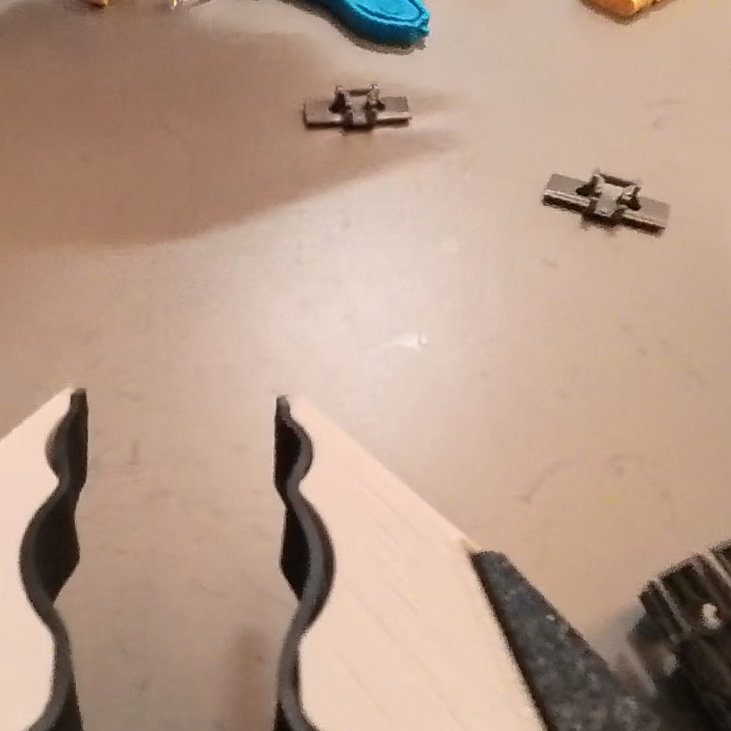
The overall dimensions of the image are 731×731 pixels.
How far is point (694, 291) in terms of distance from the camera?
25.6 centimetres

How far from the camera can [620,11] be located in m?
0.345

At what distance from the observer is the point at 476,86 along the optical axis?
309 millimetres

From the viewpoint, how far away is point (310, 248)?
0.805 feet

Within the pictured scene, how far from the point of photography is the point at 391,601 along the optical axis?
85 mm

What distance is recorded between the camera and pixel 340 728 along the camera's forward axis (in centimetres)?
6.8

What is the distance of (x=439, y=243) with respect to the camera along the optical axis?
10.00 inches
